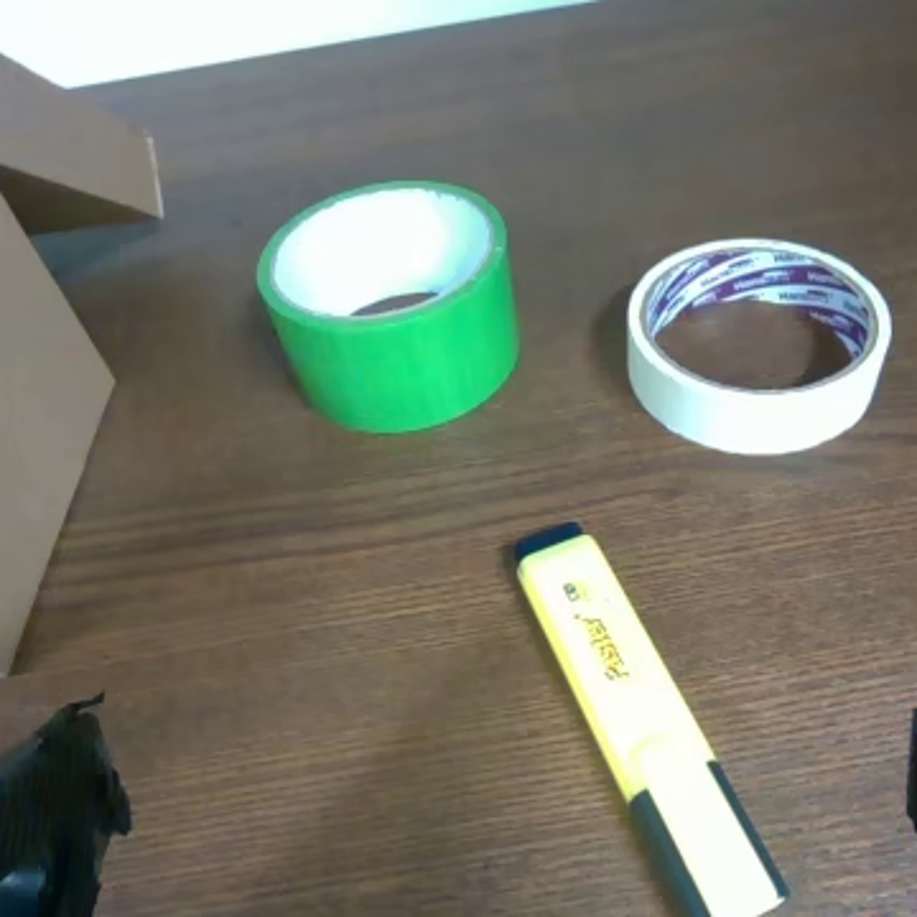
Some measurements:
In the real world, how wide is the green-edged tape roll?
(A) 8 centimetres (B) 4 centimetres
(A)
